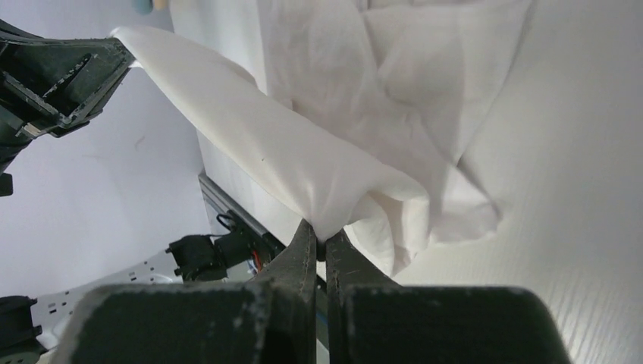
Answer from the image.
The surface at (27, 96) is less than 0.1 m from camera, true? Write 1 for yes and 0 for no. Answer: 0
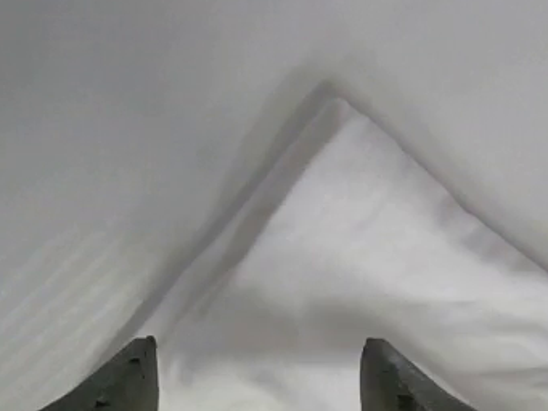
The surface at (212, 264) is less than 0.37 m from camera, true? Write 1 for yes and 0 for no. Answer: 1
